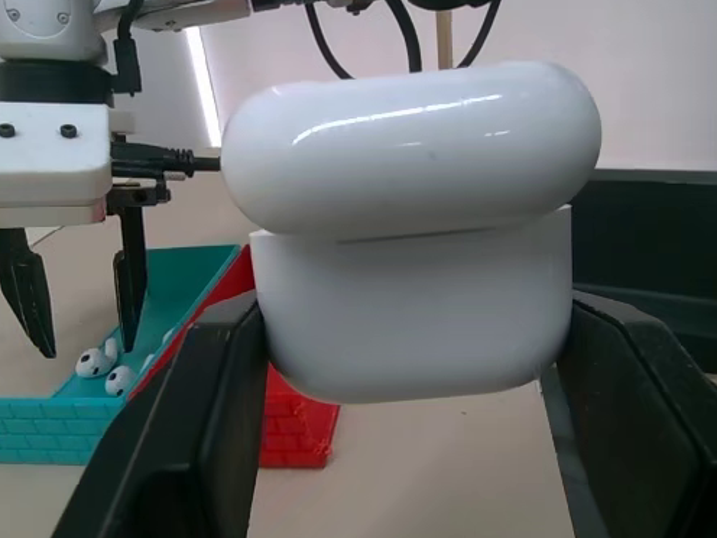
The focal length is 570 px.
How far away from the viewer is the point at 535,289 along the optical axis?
3.32 inches

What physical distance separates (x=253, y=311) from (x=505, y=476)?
5.78 inches

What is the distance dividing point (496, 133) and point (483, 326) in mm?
30

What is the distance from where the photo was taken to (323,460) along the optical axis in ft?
0.695

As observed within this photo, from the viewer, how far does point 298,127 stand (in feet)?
0.228

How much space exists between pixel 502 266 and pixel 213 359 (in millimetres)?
43

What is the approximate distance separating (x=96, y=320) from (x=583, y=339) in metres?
0.312

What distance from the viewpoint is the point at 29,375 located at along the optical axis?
11.35 inches

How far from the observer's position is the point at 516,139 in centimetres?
6.9

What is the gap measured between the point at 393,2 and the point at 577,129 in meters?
0.226

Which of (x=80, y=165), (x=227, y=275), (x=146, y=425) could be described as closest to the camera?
(x=146, y=425)

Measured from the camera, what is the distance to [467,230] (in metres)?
0.083

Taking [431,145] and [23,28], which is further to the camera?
[23,28]

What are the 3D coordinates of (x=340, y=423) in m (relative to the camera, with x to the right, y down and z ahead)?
(-0.007, 0.064, 0.234)

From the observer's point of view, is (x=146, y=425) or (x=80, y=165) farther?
(x=80, y=165)

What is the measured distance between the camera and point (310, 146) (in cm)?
6.9

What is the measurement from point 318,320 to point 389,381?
1.4 centimetres

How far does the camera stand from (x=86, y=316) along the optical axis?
0.341m

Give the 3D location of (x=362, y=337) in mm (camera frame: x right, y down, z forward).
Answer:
(1, 11, 86)

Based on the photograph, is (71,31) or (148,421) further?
(71,31)

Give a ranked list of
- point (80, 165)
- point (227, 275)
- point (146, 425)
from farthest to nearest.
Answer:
point (227, 275)
point (80, 165)
point (146, 425)

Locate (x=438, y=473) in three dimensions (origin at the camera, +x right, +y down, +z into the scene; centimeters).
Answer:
(2.9, 7.4, 20.5)

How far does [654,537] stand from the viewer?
0.213 feet
